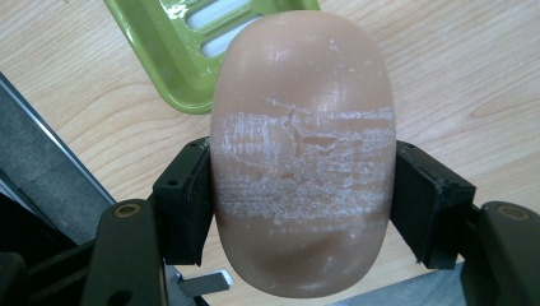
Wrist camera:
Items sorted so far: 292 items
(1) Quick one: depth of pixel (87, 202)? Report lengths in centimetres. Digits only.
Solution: 106.3
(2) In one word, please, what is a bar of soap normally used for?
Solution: Washing
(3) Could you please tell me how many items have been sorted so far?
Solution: 292 items
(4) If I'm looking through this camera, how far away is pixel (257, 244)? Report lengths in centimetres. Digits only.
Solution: 7.8
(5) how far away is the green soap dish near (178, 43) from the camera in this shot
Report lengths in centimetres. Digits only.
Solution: 16.1
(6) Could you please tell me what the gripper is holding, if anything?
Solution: The gripper is holding a tan, rounded bar that looks like soap, with whitish marks across its surface.
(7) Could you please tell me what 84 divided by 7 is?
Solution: It is 12.
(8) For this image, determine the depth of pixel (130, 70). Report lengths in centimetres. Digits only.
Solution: 18.2
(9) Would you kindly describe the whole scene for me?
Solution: A black two-fingered gripper holds a smooth, tan, rounded bar with whitish scuff marks, which looks like soap. Behind it, a green slotted dish rests on a light wood-grain surface. Some grey areas are visible at the left and bottom edges of the view.
